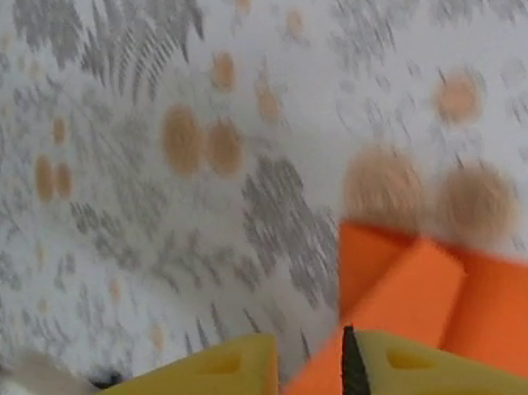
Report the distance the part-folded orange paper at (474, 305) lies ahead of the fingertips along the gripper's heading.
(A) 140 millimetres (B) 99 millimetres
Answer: (B) 99 millimetres
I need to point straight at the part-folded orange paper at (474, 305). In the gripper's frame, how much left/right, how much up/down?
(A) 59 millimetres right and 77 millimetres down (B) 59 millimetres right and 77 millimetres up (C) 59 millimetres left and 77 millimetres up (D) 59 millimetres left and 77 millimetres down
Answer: (A) 59 millimetres right and 77 millimetres down
